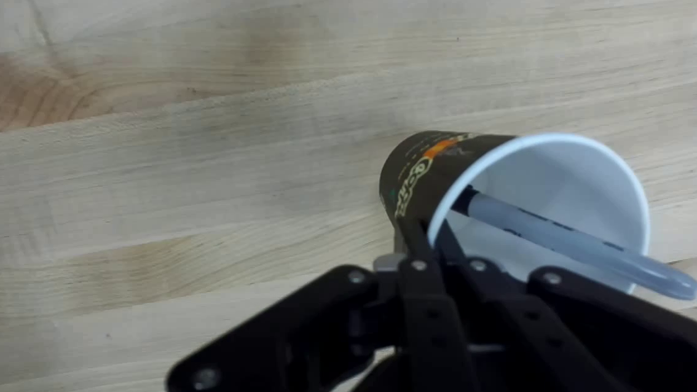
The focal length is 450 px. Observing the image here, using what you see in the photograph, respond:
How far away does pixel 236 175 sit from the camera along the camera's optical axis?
0.287m

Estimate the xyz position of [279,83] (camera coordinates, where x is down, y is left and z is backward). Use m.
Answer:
(-0.068, 0.042, -0.273)

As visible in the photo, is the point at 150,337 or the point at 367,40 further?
the point at 150,337

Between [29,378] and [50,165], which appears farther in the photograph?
[29,378]

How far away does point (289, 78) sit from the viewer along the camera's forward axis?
10.73 inches

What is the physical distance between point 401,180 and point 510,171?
0.058m

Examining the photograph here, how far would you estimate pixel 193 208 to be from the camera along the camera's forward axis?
11.45 inches

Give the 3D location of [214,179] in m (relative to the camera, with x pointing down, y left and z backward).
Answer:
(-0.010, 0.086, -0.286)

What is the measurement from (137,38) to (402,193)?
18.1 cm

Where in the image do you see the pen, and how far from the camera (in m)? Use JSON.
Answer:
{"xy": [581, 246], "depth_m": 0.169}

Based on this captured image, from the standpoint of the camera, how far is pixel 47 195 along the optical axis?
0.280 meters

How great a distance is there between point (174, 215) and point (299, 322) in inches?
8.54

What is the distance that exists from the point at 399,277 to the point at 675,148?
0.923 feet

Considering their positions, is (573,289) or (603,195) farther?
(603,195)

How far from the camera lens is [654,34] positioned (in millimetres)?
284

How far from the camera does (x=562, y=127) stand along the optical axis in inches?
11.68

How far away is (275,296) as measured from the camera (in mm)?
314

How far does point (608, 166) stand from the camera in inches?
6.45
